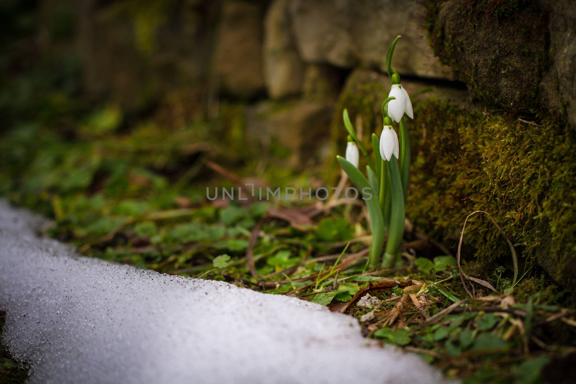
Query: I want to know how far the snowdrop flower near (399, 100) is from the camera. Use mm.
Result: The snowdrop flower near (399, 100) sits about 307 millimeters away.
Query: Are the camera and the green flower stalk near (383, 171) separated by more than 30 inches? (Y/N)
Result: N
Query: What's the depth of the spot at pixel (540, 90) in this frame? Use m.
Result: 0.291 meters from the camera.
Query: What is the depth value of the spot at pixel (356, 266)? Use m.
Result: 0.366 meters from the camera.
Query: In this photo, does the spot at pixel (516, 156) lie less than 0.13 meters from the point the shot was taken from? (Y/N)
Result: N
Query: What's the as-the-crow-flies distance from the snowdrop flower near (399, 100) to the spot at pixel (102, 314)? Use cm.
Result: Close to 18.8 centimeters.
